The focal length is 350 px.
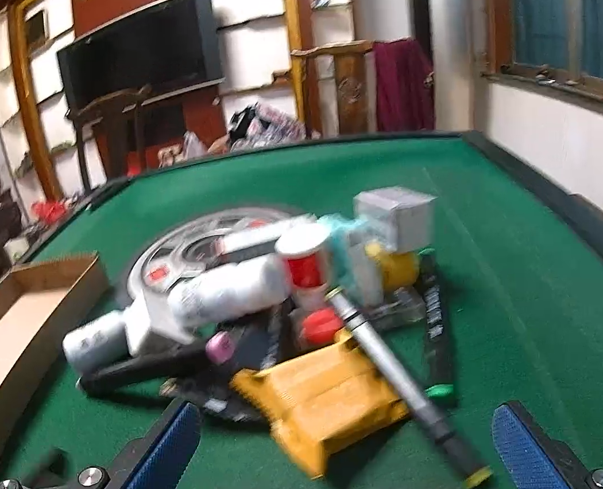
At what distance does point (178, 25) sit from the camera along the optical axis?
184.6 cm

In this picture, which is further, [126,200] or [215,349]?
[126,200]

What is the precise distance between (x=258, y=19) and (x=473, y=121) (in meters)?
1.49

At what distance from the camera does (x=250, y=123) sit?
75.23 inches

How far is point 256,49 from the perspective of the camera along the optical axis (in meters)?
2.05

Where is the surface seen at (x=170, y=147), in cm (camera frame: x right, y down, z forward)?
(-93.9, -71.3, 233.5)

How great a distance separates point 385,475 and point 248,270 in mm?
138

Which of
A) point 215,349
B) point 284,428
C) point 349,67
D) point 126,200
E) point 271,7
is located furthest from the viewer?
point 271,7

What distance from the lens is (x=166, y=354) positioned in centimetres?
18.8

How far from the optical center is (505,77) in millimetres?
1517

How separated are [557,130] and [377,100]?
79.3 cm

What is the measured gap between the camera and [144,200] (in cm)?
59.4

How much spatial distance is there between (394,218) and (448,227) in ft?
0.48

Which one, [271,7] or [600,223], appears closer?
[600,223]

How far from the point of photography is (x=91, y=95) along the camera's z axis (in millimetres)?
2051

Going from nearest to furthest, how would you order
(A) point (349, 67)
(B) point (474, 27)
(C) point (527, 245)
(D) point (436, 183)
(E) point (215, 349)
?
(E) point (215, 349) < (C) point (527, 245) < (D) point (436, 183) < (A) point (349, 67) < (B) point (474, 27)

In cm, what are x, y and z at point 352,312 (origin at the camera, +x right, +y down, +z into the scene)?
(3.1, 4.1, 21.1)

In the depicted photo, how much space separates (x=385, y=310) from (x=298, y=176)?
0.35 metres

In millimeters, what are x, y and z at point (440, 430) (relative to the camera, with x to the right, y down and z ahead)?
(66, 89, 144)

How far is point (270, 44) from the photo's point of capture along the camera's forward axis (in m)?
2.03

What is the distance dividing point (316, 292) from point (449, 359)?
104 mm

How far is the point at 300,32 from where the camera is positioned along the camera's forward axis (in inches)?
74.94

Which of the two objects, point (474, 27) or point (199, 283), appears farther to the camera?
point (474, 27)
